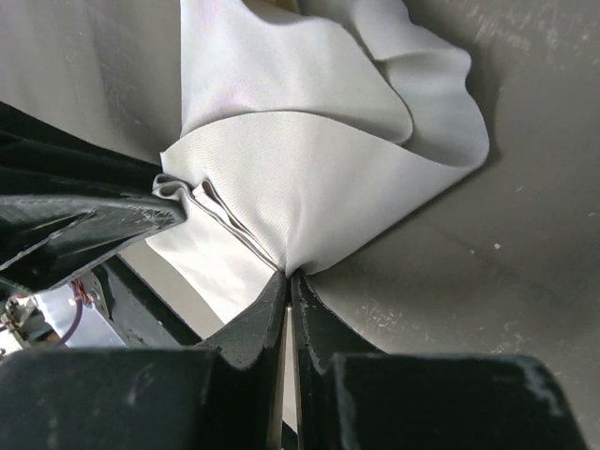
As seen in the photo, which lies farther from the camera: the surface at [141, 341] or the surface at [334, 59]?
the surface at [141, 341]
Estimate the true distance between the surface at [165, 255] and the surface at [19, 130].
0.081 metres
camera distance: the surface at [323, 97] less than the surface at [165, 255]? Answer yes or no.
yes
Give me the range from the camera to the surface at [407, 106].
0.087 metres
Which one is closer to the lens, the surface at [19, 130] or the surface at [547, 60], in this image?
the surface at [547, 60]
